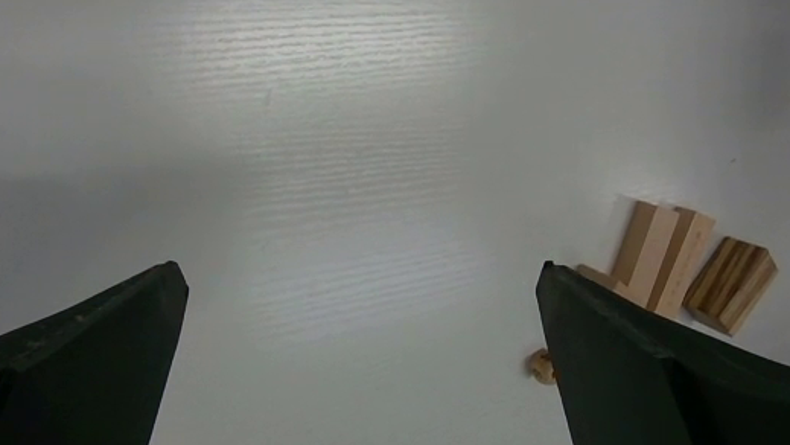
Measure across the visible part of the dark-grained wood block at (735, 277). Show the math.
True size ~ 6.4 cm
Opposite edges: (704, 322), (757, 246)
Size in the image = sqrt((757 - 704)**2 + (322 - 246)**2) = 93 px
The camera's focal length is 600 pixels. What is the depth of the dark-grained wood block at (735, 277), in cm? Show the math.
Depth = focal length * true size / size in the image = 600 * 6.4 / 93 = 41.3 cm
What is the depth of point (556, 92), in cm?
31.5
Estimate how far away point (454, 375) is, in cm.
33.2
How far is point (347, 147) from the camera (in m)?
0.267
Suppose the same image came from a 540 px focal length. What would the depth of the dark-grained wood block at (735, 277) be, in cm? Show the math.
Depth = focal length * true size / size in the image = 540 * 6.4 / 93 = 37.2 cm
